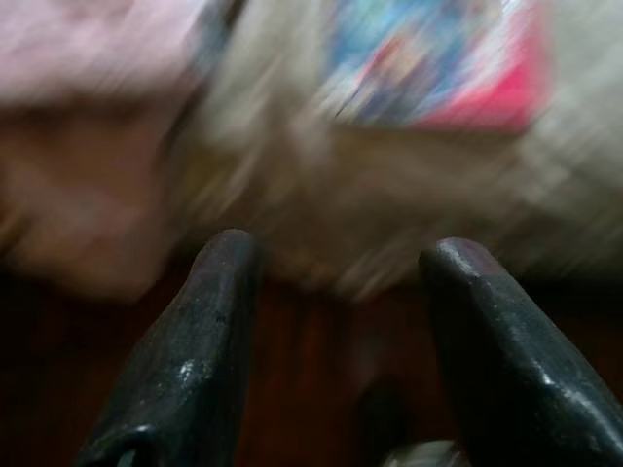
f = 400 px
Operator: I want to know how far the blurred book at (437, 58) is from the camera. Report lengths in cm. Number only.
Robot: 30.4
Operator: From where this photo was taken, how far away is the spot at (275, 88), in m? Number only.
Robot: 0.304
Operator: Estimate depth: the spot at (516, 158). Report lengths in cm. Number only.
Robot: 28.8
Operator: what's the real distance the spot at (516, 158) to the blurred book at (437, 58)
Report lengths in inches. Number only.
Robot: 3.9
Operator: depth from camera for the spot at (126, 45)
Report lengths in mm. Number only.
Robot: 272
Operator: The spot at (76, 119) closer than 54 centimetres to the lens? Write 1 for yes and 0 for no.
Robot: 1
